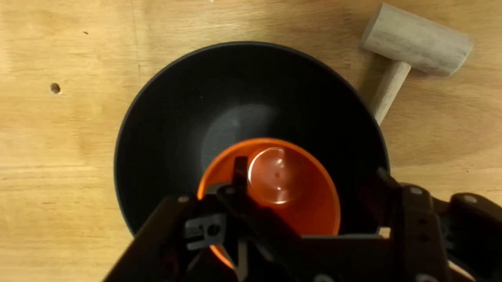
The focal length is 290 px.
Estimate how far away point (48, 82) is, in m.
0.253
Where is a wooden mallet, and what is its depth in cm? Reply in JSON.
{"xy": [418, 41], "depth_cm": 18.3}
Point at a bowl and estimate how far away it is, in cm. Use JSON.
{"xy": [164, 117], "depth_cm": 20.8}
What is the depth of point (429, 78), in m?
0.212
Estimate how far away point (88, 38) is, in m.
0.240
